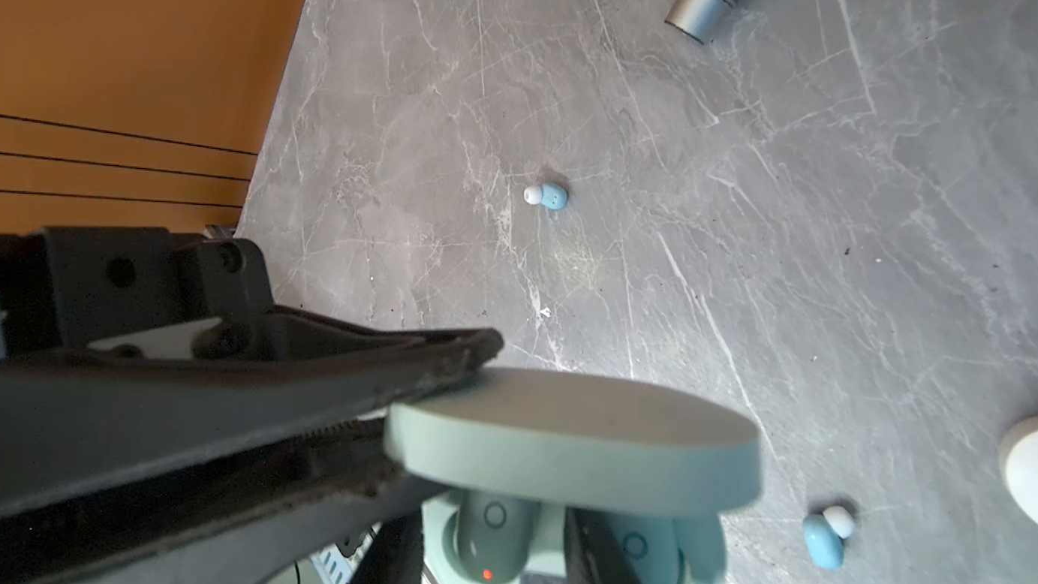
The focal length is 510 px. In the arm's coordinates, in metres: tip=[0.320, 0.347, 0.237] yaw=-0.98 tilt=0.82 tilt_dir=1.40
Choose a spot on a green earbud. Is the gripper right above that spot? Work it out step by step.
Green earbud: at (489, 535)
Spot straight below the gripper: (486, 518)
Offset right in the picture ≈ 0.001 m
Offset up in the picture ≈ -0.003 m
Picture right, in the arm's axes = (cos(yaw), sin(yaw)) = (cos(-0.98), sin(-0.98)) = (0.557, -0.830)
Picture up, in the arm's axes = (-sin(yaw), cos(yaw)) = (0.830, 0.557)
Move = offset right · picture right + offset up · picture up = 0.001 · (0.557, -0.830) + (-0.003) · (0.830, 0.557) = (-0.002, -0.003) m
Goal = tip + move = (0.320, 0.347) + (-0.002, -0.003) = (0.318, 0.344) m
Length of the move = √((-0.002)² + (-0.003)²) = 0.004 m
Lined up (within 0.02 m)? 0.004 < 0.02, so yes
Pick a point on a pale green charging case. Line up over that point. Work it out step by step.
Pale green charging case: at (684, 582)
Spot straight below the gripper: (486, 518)
Offset right in the picture ≈ 0.030 m
Offset up in the picture ≈ -0.008 m
Picture right, in the arm's axes = (cos(yaw), sin(yaw)) = (cos(-0.98), sin(-0.98)) = (0.557, -0.830)
Picture up, in the arm's axes = (-sin(yaw), cos(yaw)) = (0.830, 0.557)
Move = offset right · picture right + offset up · picture up = 0.030 · (0.557, -0.830) + (-0.008) · (0.830, 0.557) = (0.010, -0.029) m
Goal = tip + move = (0.320, 0.347) + (0.010, -0.029) = (0.330, 0.318) m
Length of the move = √(0.010² + (-0.029)²) = 0.031 m
Lined up to begin with (within 0.02 m)? 0.031 ≥ 0.02, so no
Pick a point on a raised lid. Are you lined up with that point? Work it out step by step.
Raised lid: at (567, 441)
Spot straight below the gripper: (486, 518)
Offset right in the picture ≈ 0.026 m
Offset up in the picture ≈ 0.022 m
Picture right, in the arm's axes = (cos(yaw), sin(yaw)) = (cos(-0.98), sin(-0.98)) = (0.557, -0.830)
Picture up, in the arm's axes = (-sin(yaw), cos(yaw)) = (0.830, 0.557)
Move = offset right · picture right + offset up · picture up = 0.026 · (0.557, -0.830) + 0.022 · (0.830, 0.557) = (0.033, -0.009) m
Goal = tip + move = (0.320, 0.347) + (0.033, -0.009) = (0.353, 0.338) m
Length of the move = √(0.033² + (-0.009)²) = 0.034 m
Lined up (within 0.02 m)? 0.034 ≥ 0.02, so no
